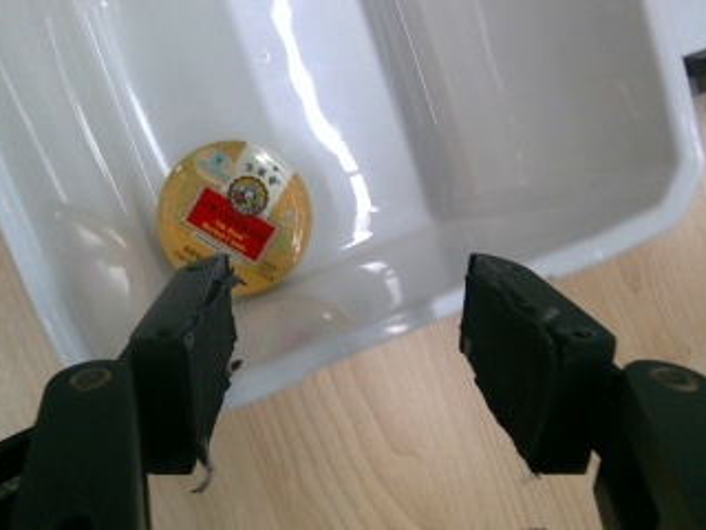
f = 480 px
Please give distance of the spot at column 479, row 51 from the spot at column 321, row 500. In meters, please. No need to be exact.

~0.25 metres

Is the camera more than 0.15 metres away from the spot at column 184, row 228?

Yes

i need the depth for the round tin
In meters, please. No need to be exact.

~0.21 metres

